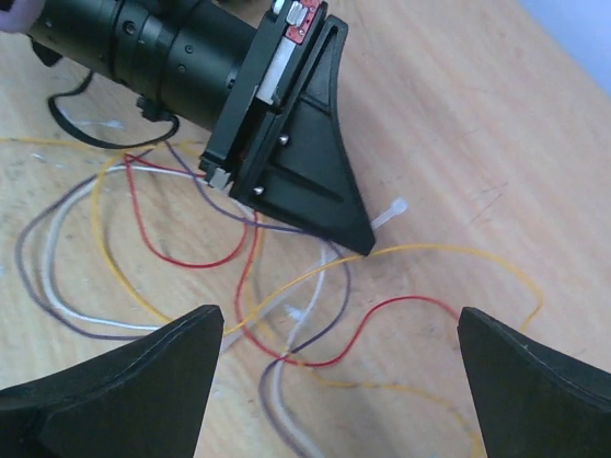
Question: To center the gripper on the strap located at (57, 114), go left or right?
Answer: left

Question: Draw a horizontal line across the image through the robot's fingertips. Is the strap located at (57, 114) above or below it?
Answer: above

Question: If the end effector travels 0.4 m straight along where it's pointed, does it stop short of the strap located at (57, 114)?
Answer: no

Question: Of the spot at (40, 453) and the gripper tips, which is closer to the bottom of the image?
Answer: the spot at (40, 453)

